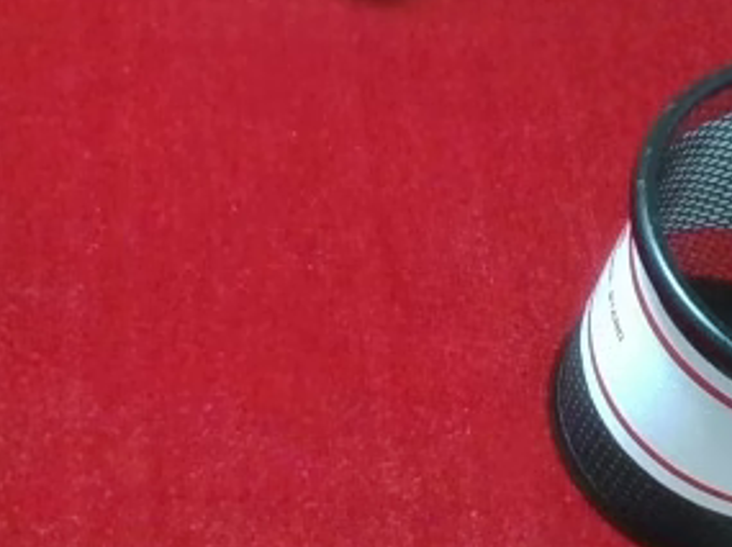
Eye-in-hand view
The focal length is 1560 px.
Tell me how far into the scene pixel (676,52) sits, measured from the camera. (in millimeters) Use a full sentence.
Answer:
The distance between the lens and pixel (676,52) is 478 mm.
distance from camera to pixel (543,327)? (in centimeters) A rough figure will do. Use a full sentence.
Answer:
Pixel (543,327) is at a depth of 41 cm.
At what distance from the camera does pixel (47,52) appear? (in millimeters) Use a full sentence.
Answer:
In this image, the depth of pixel (47,52) is roughly 450 mm.
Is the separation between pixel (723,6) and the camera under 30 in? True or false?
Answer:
true
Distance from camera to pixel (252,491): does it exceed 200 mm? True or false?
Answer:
true
